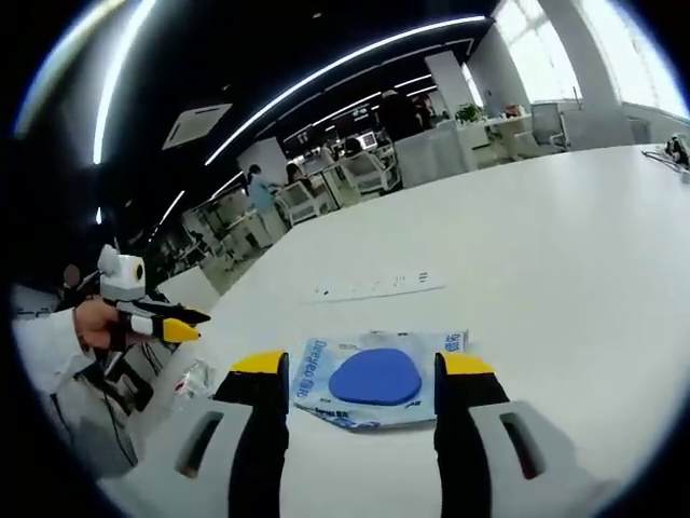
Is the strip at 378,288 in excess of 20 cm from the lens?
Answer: yes
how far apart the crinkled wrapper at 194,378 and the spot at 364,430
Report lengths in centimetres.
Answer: 33 cm
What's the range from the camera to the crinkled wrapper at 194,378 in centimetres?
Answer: 29 cm
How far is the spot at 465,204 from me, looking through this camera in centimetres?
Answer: 54 cm
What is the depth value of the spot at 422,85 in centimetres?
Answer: 415 cm
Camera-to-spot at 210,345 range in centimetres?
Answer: 45 cm
